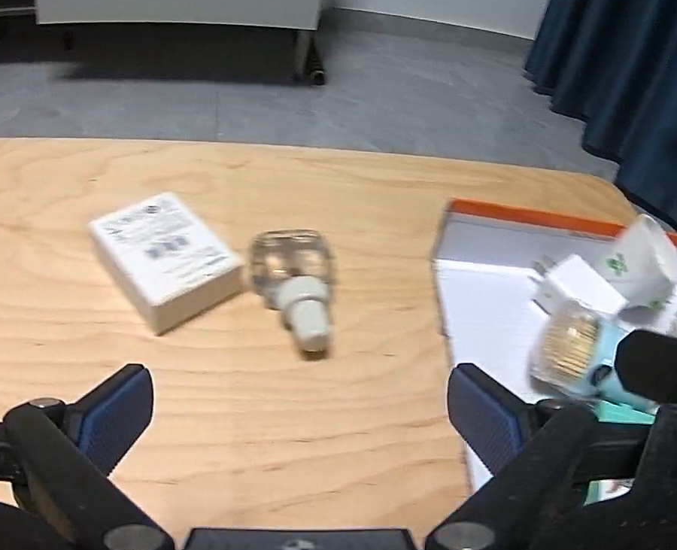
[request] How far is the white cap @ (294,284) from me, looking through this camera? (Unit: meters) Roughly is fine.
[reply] 0.30 m
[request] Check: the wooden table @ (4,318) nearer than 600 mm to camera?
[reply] yes
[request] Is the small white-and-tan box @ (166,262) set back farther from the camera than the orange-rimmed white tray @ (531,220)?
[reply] no
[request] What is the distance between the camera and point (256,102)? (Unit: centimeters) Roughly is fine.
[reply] 120 cm
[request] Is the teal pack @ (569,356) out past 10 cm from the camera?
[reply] yes
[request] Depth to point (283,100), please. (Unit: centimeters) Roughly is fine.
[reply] 123 cm
